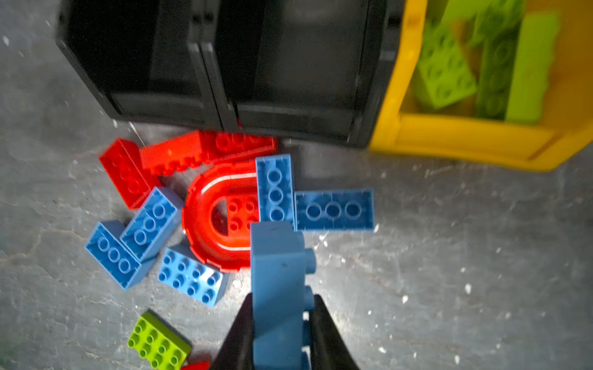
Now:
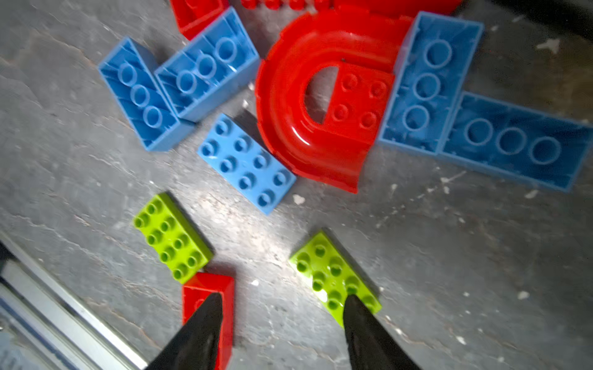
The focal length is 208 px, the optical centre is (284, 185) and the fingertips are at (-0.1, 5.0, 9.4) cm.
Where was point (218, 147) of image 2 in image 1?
[170, 271]
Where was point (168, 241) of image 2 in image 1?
[155, 349]
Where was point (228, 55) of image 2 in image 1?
[161, 212]
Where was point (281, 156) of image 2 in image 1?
[211, 262]
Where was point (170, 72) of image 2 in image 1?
[130, 233]
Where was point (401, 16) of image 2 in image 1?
[250, 160]
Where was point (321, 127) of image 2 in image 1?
[228, 236]
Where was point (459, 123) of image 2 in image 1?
[302, 209]
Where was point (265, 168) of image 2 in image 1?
[200, 276]
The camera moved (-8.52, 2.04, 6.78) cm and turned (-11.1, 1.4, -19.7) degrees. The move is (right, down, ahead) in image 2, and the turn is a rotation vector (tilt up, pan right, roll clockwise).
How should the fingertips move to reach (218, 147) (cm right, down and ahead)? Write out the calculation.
Match in image 1: (170, 271)
Lens distortion: small
Without the rotation = (170, 271) rotated by (11.1, -1.4, 19.7) degrees = (153, 186)
Shift in x = 153 - 218 = -65 px
Pixels from centre = 153 - 284 = -131 px
Depth = (focal length × move right - pixels from centre × move ahead) / shift = (208 × (-8.52) - (-131) × 6.78) / (-65) = (-1772.16 - (-888.18)) / (-65) = -883.98 / (-65) = 13.6 cm
Right of the camera ≈ -4.3 cm
Down from the camera ≈ -2.3 cm
Offset = (right, down, depth) - fingertips = (-4.3, -2.3, 13.6) - (-0.1, 5.0, 9.4) = (-4.2, -7.3, 4.2) cm
Is that point where the fingertips would close? no
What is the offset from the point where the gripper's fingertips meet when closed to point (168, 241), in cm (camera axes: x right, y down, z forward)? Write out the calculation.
Match in image 1: (155, 349)
Lens distortion: small
Without the rotation = (155, 349) rotated by (11.1, -1.4, 19.7) degrees = (124, 248)
Shift in x = 124 - 168 = -44 px
Pixels from centre = 124 - 284 = -160 px
Depth = (focal length × move right - pixels from centre × move ahead) / shift = (208 × (-8.52) - (-160) × 6.78) / (-44) = (-1772.16 - (-1084.8)) / (-44) = -687.36 / (-44) = 15.6 cm
Right of the camera ≈ -8.6 cm
Down from the camera ≈ 4.0 cm
Offset = (right, down, depth) - fingertips = (-8.6, 4.0, 15.6) - (-0.1, 5.0, 9.4) = (-8.5, -1.0, 6.2) cm
Is that point where the fingertips would close? no
